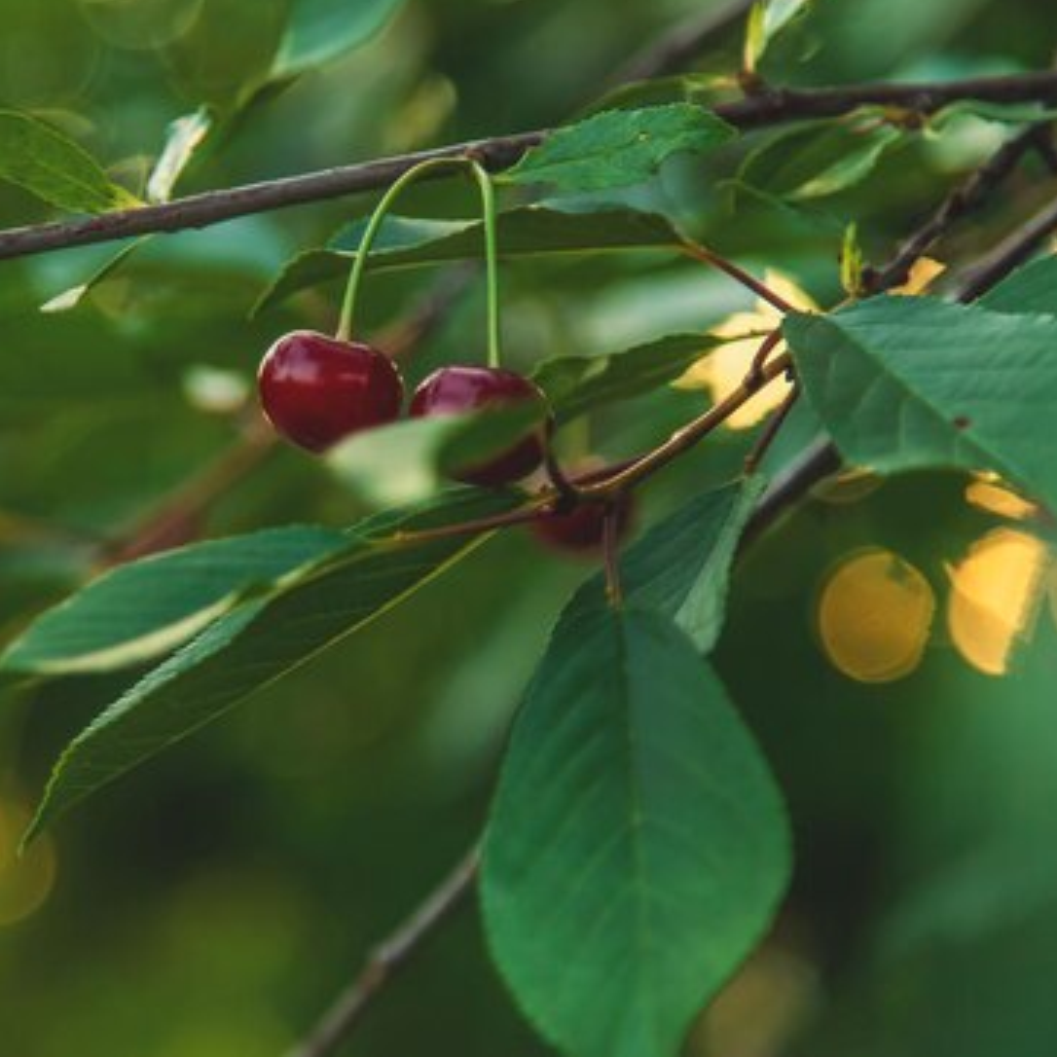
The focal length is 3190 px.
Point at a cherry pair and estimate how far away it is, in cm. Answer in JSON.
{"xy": [375, 398], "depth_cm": 44.4}
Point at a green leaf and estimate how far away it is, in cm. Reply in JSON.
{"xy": [258, 646], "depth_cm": 40.8}
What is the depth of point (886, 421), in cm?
39.2
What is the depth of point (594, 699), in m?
0.393
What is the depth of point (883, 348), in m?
0.403
